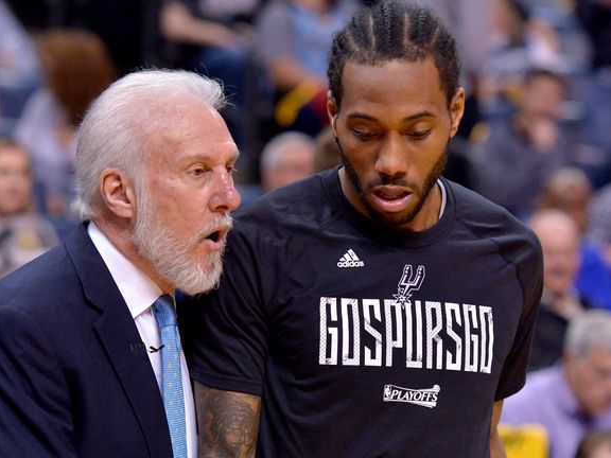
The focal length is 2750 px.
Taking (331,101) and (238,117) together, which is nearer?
(331,101)

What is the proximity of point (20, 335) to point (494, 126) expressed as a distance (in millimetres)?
13281

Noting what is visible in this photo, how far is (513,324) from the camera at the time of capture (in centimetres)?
578

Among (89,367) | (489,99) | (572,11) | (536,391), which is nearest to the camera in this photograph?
(89,367)

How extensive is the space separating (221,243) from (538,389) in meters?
5.68

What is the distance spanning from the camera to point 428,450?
17.6ft

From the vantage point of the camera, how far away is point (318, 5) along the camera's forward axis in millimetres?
16627

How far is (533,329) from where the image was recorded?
6062 millimetres

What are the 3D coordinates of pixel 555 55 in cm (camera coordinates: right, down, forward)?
(198, -138, 2192)

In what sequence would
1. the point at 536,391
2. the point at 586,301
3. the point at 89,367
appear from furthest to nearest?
the point at 586,301
the point at 536,391
the point at 89,367

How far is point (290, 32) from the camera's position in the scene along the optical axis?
16.5 metres

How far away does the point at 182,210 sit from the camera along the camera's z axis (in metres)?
5.47

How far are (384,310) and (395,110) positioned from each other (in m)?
0.45

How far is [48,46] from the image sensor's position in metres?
15.5

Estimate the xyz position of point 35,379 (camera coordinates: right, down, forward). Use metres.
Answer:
(-0.51, 0.28, 5.15)

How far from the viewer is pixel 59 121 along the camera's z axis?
15.4 meters

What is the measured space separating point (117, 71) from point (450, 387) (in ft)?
36.1

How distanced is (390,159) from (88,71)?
10.1 metres

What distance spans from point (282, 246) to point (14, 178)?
6838mm

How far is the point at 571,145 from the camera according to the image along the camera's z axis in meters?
17.9

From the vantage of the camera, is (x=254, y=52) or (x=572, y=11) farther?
(x=572, y=11)

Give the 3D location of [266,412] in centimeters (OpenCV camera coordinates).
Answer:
(-8, 36, 544)

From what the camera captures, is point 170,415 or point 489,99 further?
point 489,99
